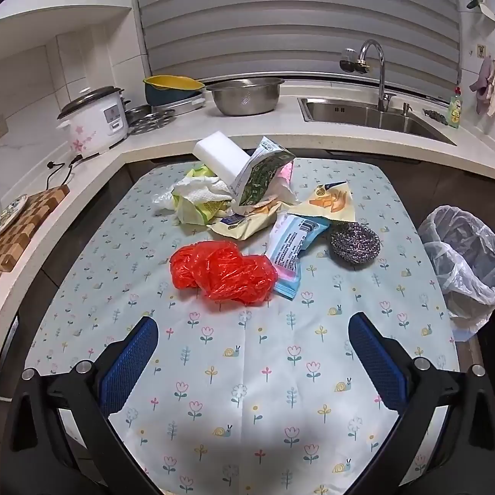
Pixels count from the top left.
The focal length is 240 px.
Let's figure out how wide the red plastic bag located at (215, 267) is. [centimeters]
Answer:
The red plastic bag located at (215, 267): about 7.0 cm.
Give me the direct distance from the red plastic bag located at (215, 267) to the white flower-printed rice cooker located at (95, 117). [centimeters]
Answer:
I'd say 71.1 cm.
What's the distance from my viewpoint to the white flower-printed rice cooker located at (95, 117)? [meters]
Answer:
0.554 m or so.
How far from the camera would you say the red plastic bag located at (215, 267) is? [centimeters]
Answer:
Maybe 26.2 cm.
